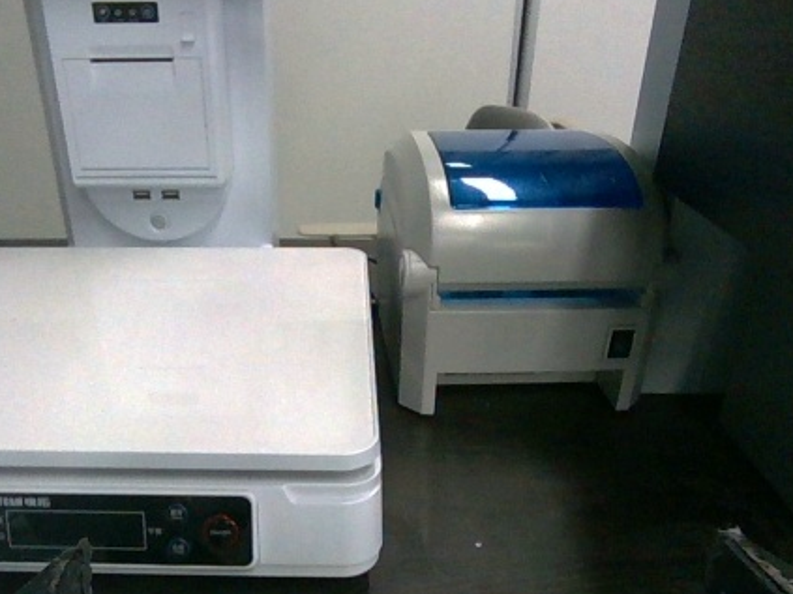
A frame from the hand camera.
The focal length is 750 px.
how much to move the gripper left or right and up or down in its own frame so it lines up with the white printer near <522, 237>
Right 11.2 cm and down 8.1 cm

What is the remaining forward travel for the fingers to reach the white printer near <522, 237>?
39.1 cm

